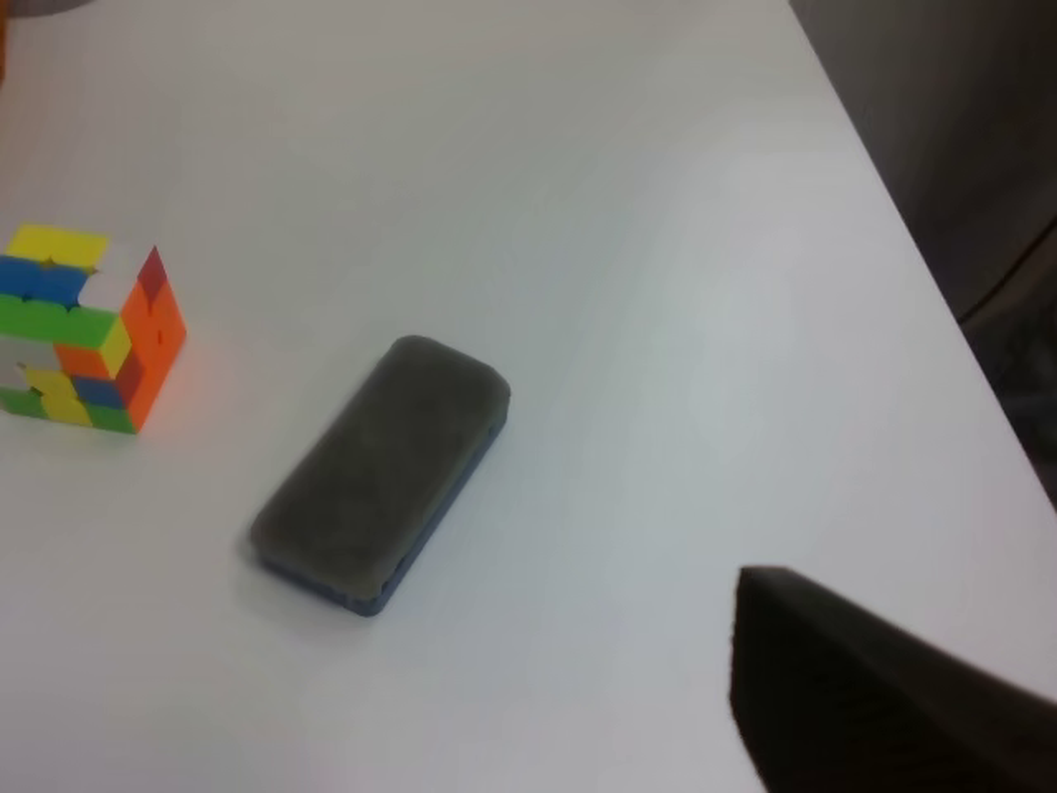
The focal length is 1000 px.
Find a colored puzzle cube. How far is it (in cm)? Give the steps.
Position in the image: (93, 334)
Edge pixels: (72, 422), (102, 237)
Size in pixels = sqrt((102 - 72)^2 + (422 - 237)^2) = 187 px
True size ≈ 7.1 cm
Distance = focal length * true size / size in pixels = 1000 * 7.1 / 187 = 38.0 cm
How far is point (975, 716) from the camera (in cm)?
8.3
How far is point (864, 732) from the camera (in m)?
0.092
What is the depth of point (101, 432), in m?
0.391
